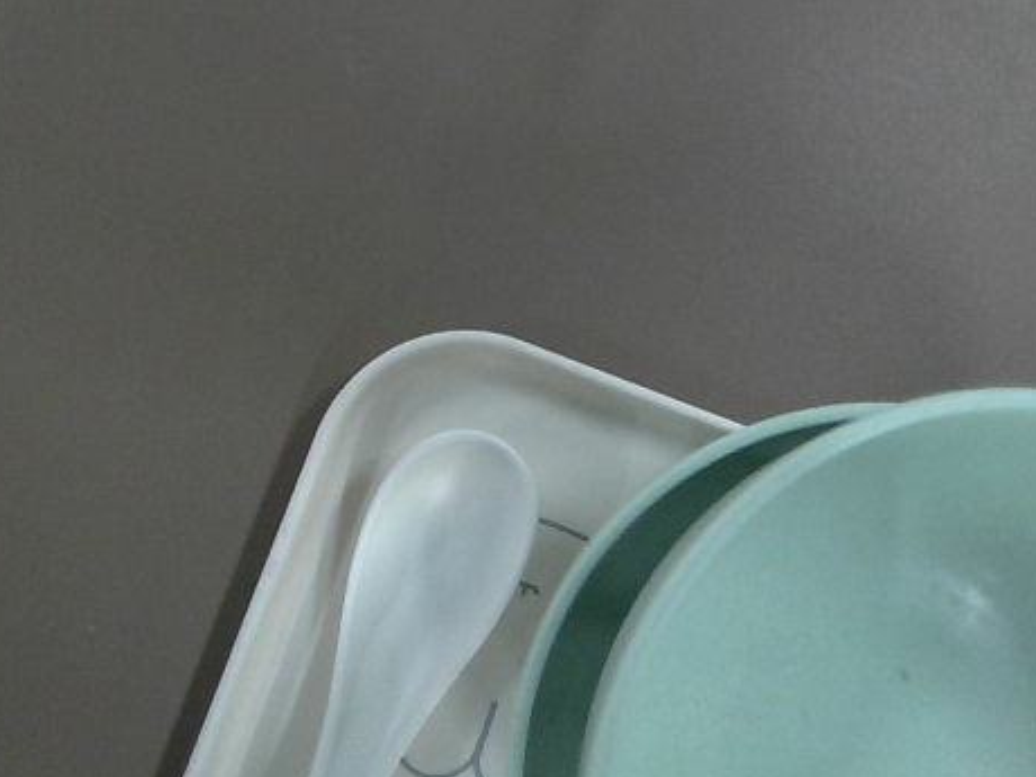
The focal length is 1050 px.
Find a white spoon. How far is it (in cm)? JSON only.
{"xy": [447, 532], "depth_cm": 22.7}
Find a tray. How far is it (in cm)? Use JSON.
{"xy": [595, 435], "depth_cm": 24.3}
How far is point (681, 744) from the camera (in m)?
0.194
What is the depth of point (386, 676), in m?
0.227
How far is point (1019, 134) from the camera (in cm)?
26.3
